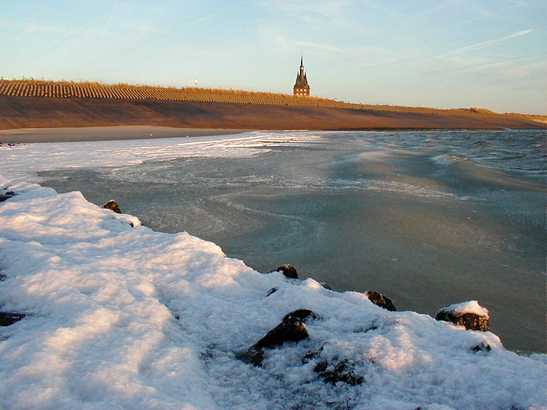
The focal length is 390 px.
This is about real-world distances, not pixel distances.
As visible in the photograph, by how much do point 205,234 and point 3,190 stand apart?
8.60ft

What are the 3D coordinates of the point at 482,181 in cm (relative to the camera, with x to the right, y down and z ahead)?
(429, -48, 795)

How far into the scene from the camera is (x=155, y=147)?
1398cm

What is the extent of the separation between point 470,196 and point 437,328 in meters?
5.22

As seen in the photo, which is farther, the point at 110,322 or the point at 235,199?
the point at 235,199

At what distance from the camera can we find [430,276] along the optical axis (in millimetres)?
3330

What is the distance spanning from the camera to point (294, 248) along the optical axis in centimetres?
395

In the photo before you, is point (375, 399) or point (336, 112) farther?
point (336, 112)

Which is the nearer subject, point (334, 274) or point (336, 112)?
point (334, 274)

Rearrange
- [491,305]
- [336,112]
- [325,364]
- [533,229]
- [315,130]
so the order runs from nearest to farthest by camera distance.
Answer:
[325,364], [491,305], [533,229], [315,130], [336,112]

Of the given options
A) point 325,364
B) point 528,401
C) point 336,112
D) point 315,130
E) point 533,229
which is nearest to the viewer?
point 528,401

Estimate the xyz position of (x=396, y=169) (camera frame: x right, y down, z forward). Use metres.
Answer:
(2.94, -0.86, 9.27)

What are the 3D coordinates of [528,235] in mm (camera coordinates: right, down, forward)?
(2912, 348, 4426)

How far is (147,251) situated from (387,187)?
5.06 m

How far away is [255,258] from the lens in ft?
12.1

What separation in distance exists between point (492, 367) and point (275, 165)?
8.30 metres

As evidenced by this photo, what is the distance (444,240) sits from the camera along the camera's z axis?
167 inches

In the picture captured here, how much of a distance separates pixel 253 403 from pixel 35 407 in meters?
0.73

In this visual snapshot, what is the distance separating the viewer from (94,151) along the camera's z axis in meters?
12.4

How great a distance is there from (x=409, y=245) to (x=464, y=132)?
113ft

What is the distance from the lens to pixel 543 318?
271 centimetres

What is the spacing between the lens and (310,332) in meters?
1.91

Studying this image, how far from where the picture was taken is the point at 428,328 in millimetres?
1993
